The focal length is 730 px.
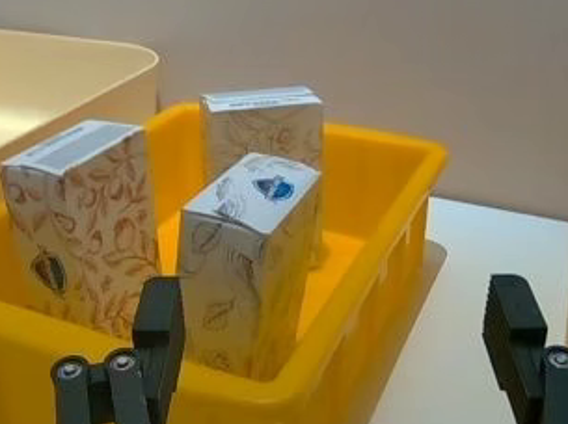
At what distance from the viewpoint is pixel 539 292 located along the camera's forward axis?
0.41m

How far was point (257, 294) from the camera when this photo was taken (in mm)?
271

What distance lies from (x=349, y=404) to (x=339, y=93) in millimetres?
255

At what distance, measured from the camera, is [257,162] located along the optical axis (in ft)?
1.00

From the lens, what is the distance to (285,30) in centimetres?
51.7

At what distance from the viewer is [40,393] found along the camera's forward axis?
0.28 meters

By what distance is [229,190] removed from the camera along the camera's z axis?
28.1 centimetres

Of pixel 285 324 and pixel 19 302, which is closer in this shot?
pixel 285 324

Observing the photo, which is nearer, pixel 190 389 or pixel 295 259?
pixel 190 389

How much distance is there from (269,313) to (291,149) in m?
0.13

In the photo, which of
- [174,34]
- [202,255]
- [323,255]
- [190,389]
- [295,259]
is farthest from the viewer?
[174,34]

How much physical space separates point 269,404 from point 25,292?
0.567ft

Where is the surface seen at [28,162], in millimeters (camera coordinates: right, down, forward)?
(-107, -21, 306)

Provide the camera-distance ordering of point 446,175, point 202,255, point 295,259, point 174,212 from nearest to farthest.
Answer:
point 202,255 → point 295,259 → point 174,212 → point 446,175

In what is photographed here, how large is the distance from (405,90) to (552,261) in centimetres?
15.0

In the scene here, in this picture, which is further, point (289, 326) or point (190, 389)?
point (289, 326)

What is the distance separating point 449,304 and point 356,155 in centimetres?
10.0

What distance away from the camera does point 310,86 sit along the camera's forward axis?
1.736 feet

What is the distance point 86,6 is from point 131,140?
0.29m

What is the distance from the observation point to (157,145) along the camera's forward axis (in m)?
0.44

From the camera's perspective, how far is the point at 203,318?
28.4cm

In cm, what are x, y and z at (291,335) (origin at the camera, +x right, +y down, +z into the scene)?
(0.3, 5.3, 32.0)

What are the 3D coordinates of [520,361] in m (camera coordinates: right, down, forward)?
(0.049, 0.031, 0.153)
